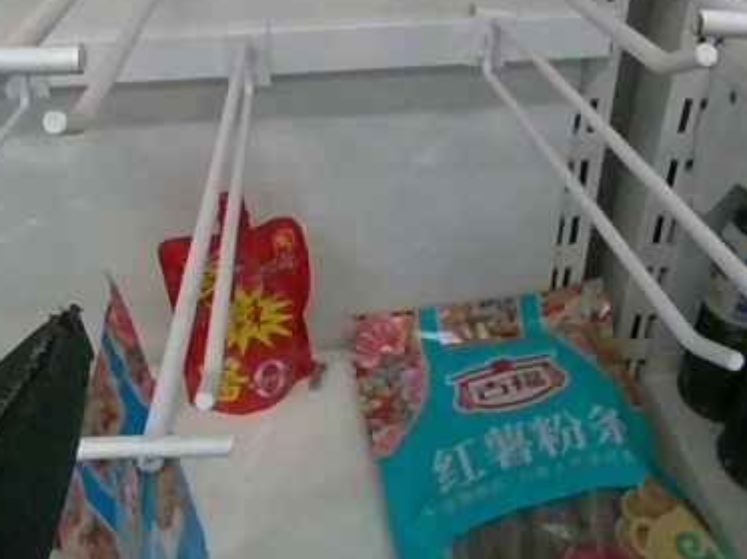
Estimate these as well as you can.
Query: How far are the pincers' tips from the teal noodle packet at (547, 467)?
A: 425 mm B: 778 mm C: 1425 mm
Result: A
